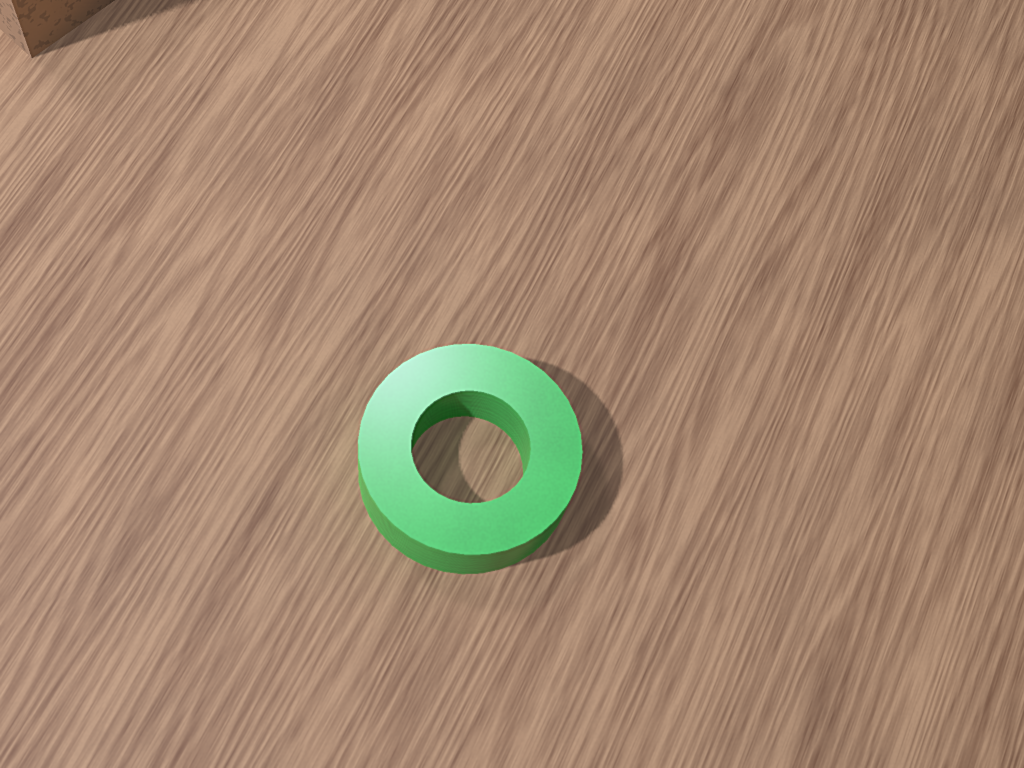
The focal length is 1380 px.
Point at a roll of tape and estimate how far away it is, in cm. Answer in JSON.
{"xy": [490, 399], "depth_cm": 37.7}
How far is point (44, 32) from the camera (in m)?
0.42
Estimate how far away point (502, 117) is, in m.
0.43
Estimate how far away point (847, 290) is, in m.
0.42
